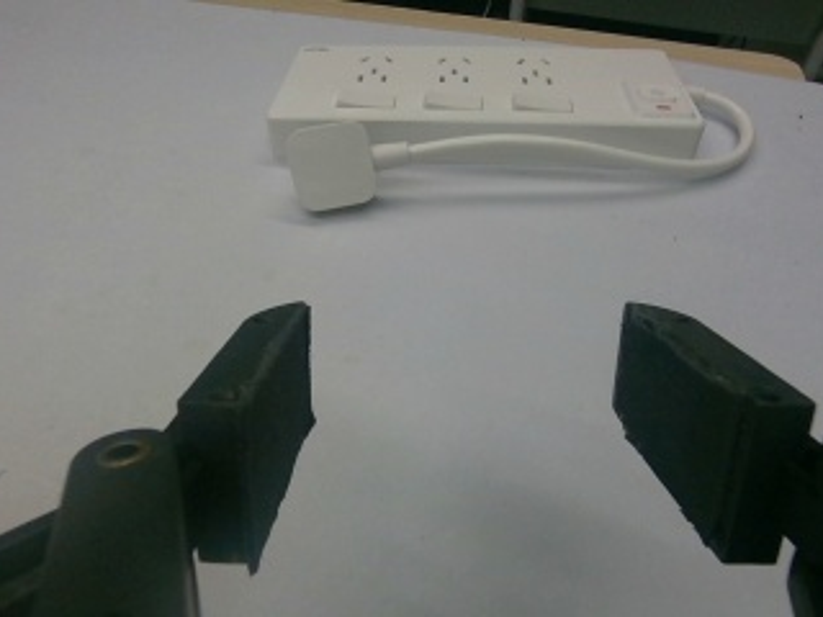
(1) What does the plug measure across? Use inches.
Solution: about 1.4 in
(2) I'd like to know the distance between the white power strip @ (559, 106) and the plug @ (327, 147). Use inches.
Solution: about 4.6 in
